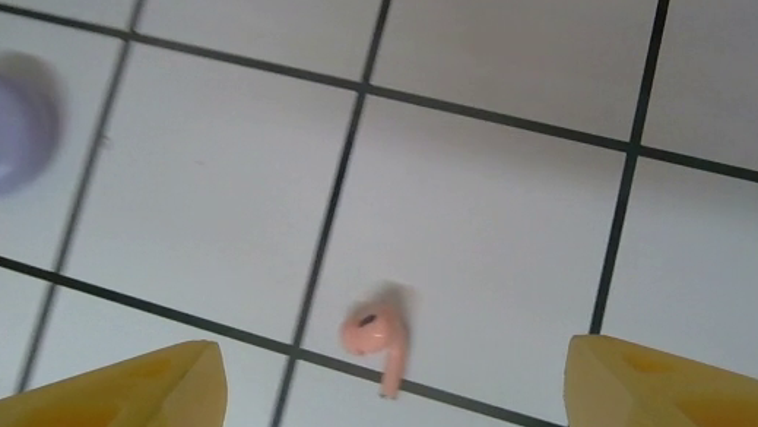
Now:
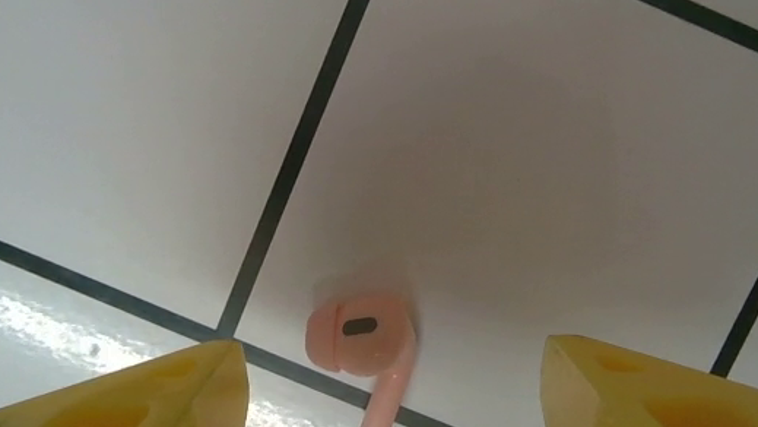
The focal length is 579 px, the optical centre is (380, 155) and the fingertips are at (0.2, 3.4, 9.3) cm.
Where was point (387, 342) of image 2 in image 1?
[382, 328]
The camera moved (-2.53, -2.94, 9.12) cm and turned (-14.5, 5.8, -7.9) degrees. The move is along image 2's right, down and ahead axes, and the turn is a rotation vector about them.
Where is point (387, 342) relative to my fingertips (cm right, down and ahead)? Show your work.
In image 1: (382, 328)
Lens distortion: small
With the camera's turn undone = (382, 328) rotated by (14.5, -5.8, 7.9) degrees = (311, 172)
Parallax in y = 172 - 342 = -170 px
Pixels from centre = 172 - 155 = 17 px
Depth = (focal length · move down - pixels from centre · move ahead) / parallax = (579 · (-2.94) - 17 · 9.12) / (-170) = (-1702.26 - 155.04) / (-170) = -1857.3 / (-170) = 10.9 cm
Right of the camera = (x - centre x) · depth / focal length = (387 - 380) · 10.9 / 579 = 0.1 cm
Down from the camera = (y - centre y) · depth / focal length = (342 - 155) · 10.9 / 579 = 3.5 cm
Offset = (right, down, depth) - fingertips = (0.1, 3.5, 10.9) - (0.2, 3.4, 9.3) = (-0.1, 0.1, 1.6) cm
Between the fingers? maybe
